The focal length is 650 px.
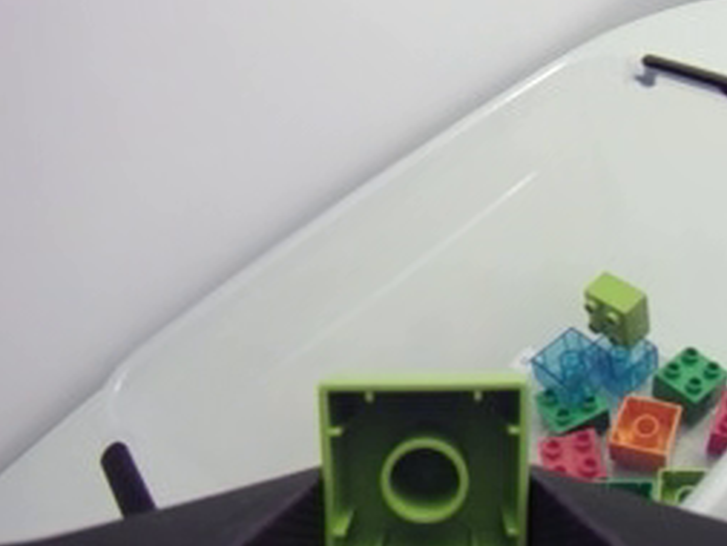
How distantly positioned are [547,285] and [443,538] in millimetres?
250

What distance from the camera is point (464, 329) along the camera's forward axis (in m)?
0.31

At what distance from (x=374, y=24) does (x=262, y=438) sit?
0.42m

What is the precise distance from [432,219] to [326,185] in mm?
334

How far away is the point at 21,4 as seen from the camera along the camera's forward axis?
393 mm

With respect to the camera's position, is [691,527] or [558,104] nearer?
[691,527]

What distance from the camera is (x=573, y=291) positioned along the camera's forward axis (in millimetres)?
341

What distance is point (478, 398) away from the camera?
0.10 meters

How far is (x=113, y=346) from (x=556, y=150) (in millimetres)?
409

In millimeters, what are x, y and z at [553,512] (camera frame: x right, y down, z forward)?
(25, 32, 80)

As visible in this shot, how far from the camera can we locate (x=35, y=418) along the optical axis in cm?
51.6

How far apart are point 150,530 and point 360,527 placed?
0.04 m

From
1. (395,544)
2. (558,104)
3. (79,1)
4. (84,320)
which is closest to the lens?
(395,544)

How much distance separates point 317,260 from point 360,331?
0.04 metres

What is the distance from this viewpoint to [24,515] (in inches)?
17.64

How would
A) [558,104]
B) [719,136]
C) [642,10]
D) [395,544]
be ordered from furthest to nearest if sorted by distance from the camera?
[642,10]
[558,104]
[719,136]
[395,544]

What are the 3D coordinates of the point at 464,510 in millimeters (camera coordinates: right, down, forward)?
(16, 38, 98)

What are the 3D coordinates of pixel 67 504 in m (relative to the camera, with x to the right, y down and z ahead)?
(-0.231, 0.173, 0.442)

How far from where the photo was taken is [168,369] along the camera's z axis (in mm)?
239

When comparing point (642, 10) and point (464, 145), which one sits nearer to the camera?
point (464, 145)

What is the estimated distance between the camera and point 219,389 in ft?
0.83

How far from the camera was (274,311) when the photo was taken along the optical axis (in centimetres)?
25.6

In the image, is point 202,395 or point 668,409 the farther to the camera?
point 668,409
